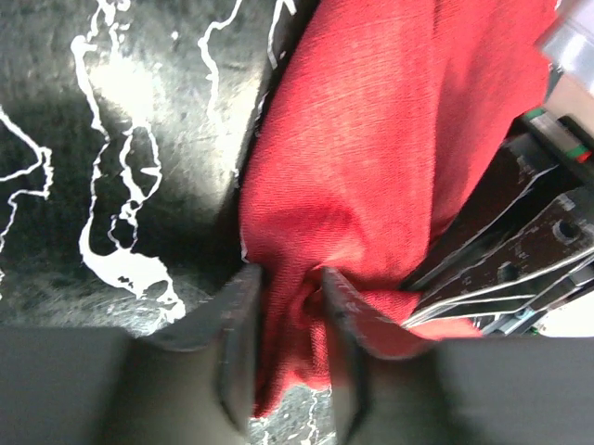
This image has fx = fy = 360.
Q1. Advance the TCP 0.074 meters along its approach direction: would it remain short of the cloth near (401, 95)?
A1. No.

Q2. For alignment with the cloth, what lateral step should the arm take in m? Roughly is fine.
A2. 0.04 meters right, roughly.

